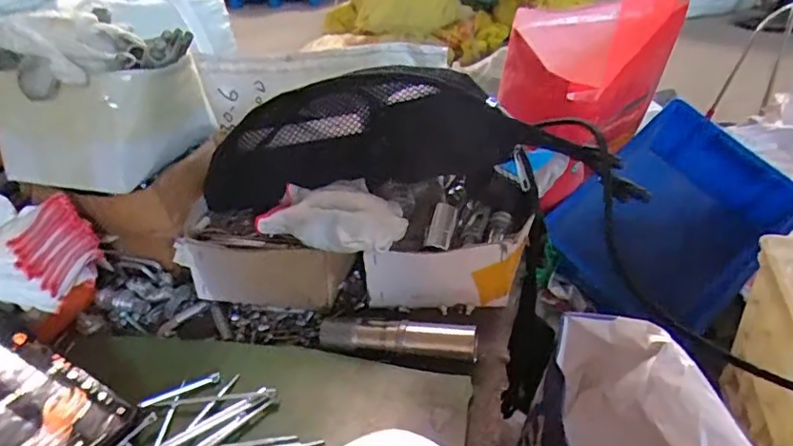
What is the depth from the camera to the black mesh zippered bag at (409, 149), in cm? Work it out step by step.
Opposite edges: (209, 208), (612, 161)
Real size parallel to the image plane: about 36.5 cm
Size in the image = sqrt((612 - 209)^2 + (208 - 161)^2) = 406 px
Focal length: about 550 px
Depth = focal length * real size / size in the image = 550 * 36.5 / 406 = 49.4 cm
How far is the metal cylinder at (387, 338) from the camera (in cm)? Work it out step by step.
Opposite edges: (319, 332), (476, 344)
Real size parallel to the image plane: about 12.1 cm
Size in the image = sqrt((476 - 319)^2 + (344 - 332)^2) = 157 px
Depth = focal length * real size / size in the image = 550 * 12.1 / 157 = 42.4 cm
